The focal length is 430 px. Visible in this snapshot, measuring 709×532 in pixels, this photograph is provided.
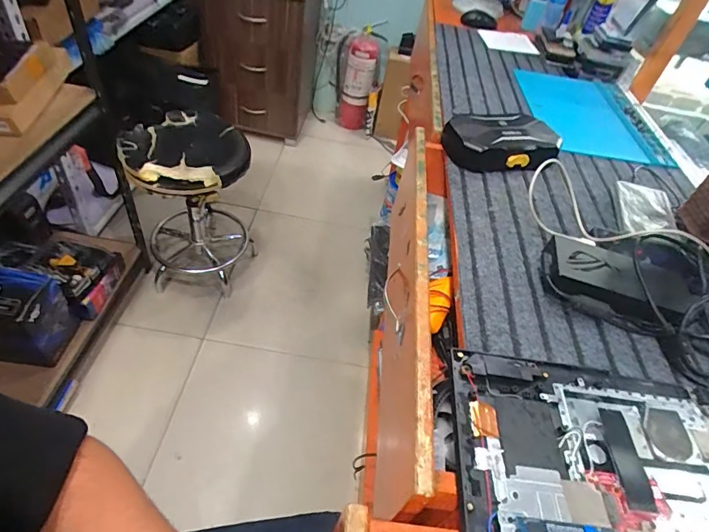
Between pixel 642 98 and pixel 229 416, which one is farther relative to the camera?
pixel 229 416

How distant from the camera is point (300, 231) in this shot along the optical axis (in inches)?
65.30

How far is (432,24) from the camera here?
118.4cm

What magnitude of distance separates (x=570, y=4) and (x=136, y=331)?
1.512 metres

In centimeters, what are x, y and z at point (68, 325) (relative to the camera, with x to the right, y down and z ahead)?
(-73.6, 15.2, 110.9)

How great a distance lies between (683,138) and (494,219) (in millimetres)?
728

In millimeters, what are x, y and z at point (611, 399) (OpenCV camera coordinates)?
(252, 130, 422)

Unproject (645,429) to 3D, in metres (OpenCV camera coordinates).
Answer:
(0.272, 0.152, 0.404)

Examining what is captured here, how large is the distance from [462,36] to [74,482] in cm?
123.8

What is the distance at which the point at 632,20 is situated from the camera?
98.1 cm

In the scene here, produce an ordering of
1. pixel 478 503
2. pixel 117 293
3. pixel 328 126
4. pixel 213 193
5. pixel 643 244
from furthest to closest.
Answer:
pixel 328 126, pixel 117 293, pixel 213 193, pixel 643 244, pixel 478 503

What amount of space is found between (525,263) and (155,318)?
1113 millimetres

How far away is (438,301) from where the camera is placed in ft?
2.195

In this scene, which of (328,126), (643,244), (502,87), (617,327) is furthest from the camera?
(328,126)

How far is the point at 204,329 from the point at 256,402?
0.910 ft

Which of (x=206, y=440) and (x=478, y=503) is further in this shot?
(x=206, y=440)

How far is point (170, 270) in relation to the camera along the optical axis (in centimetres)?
137.3

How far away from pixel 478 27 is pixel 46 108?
1080mm

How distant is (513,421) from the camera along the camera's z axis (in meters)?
0.392

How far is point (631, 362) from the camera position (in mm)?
476

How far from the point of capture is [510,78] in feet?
3.269

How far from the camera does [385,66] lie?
2.055 meters

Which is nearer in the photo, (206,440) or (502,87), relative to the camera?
(502,87)
